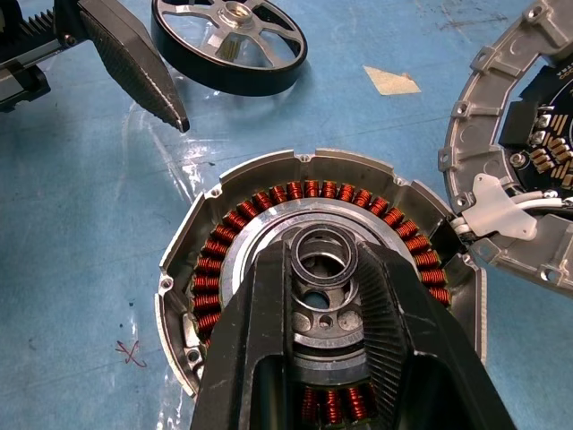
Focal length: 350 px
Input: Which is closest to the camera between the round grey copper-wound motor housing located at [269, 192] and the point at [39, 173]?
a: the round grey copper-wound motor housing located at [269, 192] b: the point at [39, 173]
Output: a
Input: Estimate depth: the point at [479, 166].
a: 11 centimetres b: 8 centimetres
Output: a
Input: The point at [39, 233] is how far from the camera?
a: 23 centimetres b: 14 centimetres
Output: b
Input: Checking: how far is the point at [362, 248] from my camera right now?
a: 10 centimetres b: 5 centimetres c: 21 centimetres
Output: a
